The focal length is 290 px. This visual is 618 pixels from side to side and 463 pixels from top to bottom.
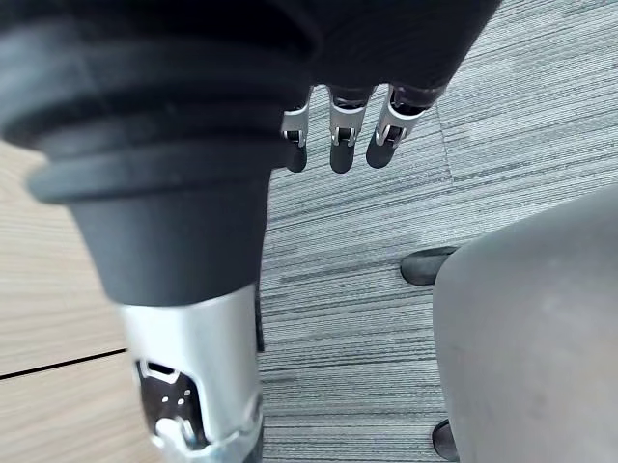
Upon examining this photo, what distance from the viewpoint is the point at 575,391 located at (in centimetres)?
11.2

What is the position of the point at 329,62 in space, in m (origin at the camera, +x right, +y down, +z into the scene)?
(0.007, -0.043, 0.069)

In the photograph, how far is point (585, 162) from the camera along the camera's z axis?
1.575 ft

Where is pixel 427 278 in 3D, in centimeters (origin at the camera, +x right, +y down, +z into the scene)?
(23.3, 6.6, 53.3)

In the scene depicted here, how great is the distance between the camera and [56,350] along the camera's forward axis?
0.39m

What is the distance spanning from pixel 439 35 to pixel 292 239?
59.5cm

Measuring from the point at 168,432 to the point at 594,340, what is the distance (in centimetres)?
15.2

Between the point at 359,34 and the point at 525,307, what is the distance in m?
0.14

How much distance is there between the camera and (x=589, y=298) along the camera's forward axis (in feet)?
0.38

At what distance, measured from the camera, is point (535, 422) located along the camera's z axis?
12.4 centimetres

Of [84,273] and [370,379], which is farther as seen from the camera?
[370,379]

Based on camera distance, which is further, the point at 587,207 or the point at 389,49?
the point at 587,207

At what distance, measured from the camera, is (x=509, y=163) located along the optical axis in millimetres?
520

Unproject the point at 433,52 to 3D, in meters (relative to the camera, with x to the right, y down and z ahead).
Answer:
(0.032, -0.046, 0.070)

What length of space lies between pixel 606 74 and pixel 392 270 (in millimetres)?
499

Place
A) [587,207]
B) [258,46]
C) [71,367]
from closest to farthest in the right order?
[258,46]
[587,207]
[71,367]

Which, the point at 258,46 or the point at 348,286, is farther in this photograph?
the point at 348,286

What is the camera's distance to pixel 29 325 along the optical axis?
14.47 inches

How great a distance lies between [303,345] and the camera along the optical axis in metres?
0.62

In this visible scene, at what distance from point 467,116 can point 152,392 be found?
66.2 cm

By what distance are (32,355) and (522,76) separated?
34.97 inches

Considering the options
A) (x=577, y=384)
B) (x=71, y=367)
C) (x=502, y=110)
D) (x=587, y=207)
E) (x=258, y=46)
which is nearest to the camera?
(x=258, y=46)

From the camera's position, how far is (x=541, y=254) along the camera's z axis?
5.54 inches
